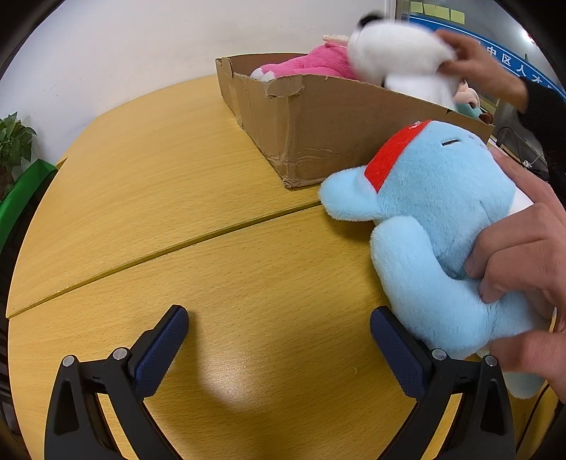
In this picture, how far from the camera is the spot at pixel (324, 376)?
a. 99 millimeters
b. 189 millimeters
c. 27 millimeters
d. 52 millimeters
a
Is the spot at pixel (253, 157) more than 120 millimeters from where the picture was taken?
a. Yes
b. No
a
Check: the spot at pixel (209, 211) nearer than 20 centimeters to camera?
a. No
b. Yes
b
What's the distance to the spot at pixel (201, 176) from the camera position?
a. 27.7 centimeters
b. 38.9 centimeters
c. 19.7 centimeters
c
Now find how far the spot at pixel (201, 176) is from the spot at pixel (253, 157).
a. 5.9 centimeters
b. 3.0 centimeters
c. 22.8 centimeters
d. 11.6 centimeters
a
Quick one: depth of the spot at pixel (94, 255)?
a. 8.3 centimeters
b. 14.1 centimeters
b
